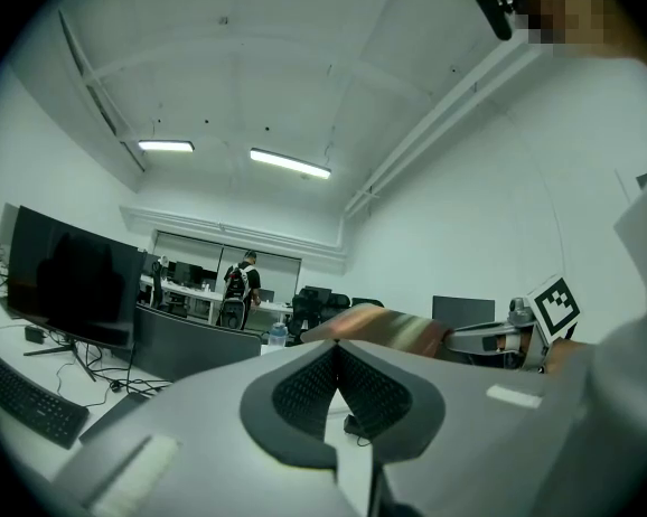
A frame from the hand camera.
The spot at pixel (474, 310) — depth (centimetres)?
About 62.5 centimetres
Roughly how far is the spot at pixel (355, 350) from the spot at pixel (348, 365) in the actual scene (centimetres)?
About 1.1 centimetres
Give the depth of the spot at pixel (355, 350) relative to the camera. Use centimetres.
About 9.3 centimetres
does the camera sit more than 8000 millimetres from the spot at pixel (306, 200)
No
